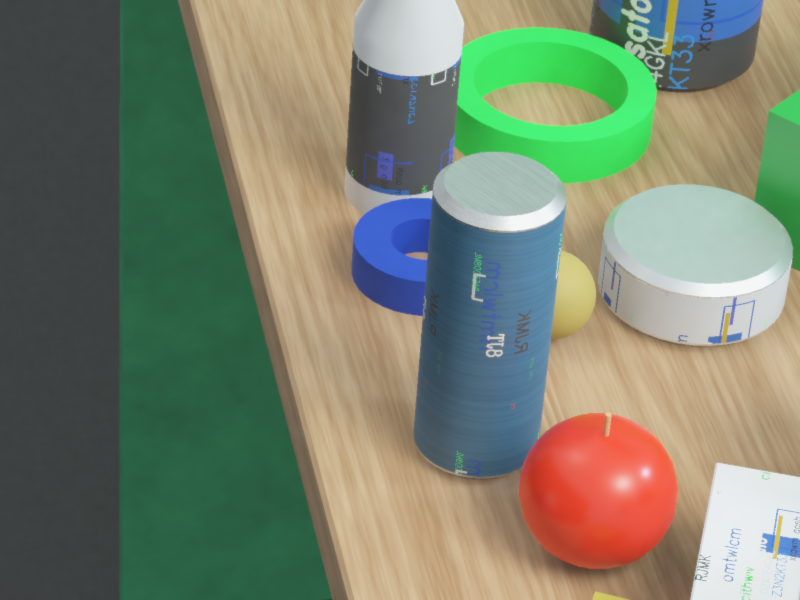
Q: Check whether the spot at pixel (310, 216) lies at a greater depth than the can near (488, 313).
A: Yep
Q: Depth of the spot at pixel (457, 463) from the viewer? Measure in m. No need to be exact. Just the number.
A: 1.2
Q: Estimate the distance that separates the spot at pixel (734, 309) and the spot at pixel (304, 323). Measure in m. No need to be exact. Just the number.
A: 0.2
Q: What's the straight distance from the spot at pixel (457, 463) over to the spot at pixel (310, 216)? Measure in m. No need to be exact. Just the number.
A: 0.2
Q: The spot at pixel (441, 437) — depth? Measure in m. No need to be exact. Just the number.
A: 1.2
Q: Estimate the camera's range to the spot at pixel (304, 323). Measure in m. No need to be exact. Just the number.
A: 1.3
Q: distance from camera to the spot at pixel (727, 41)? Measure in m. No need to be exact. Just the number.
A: 1.4
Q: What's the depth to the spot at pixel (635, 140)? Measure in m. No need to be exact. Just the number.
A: 1.4
